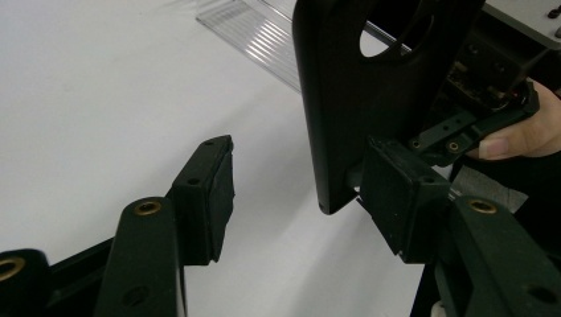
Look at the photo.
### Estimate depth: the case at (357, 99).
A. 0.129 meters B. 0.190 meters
A. 0.129 meters

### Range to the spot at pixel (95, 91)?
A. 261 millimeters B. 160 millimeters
A. 261 millimeters

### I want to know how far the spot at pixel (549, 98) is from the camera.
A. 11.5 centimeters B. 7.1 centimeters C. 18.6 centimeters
C. 18.6 centimeters

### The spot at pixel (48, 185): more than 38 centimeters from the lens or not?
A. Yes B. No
B. No

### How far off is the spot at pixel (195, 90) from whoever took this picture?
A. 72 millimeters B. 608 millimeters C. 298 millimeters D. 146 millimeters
C. 298 millimeters

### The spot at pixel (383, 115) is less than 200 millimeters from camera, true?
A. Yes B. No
A. Yes

